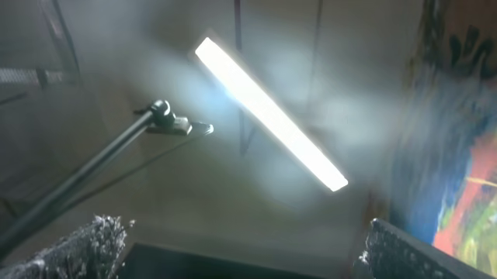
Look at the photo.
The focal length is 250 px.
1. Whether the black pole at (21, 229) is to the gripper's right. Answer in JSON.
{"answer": false}
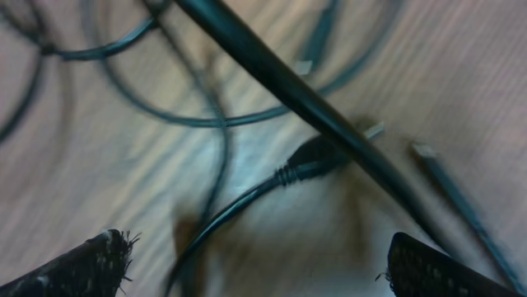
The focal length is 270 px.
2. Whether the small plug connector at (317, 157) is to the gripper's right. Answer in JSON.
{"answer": true}
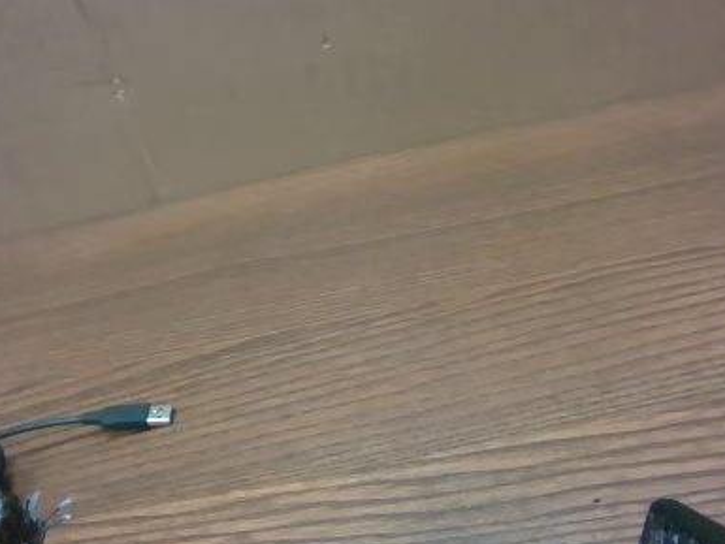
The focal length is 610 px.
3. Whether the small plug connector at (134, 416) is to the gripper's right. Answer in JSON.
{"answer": false}
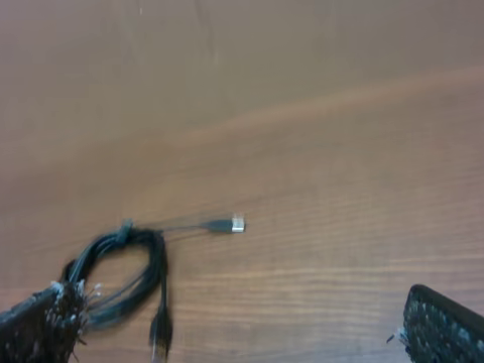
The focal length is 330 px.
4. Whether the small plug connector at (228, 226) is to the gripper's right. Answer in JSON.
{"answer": false}
